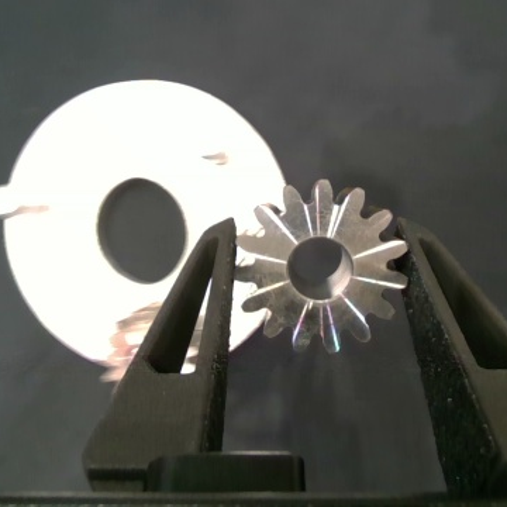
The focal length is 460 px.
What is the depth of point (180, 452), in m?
0.065
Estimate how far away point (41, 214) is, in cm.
21.7
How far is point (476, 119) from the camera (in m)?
0.192
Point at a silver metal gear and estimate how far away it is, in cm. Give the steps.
Position in the image: (320, 307)
Opposite edges: (321, 180), (321, 337)
Size in the image = 337 − 180 = 157 px
Real size ≈ 3.8 cm
Distance from the camera = focal length × real size / size in the image = 460 × 3.8 / 157 = 11.1 cm
